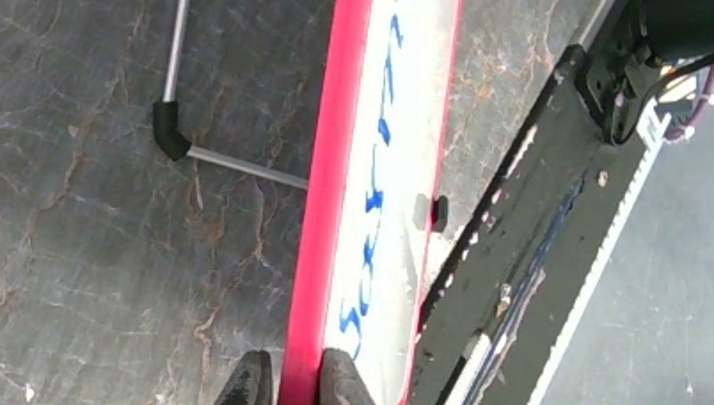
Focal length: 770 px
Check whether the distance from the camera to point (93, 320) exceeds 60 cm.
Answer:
No
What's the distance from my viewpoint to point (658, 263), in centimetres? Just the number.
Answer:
62.6
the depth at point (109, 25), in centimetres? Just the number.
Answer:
31.7
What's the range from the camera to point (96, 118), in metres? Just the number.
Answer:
0.313
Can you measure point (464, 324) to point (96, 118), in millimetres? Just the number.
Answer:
255
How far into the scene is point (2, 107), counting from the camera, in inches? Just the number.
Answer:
11.3
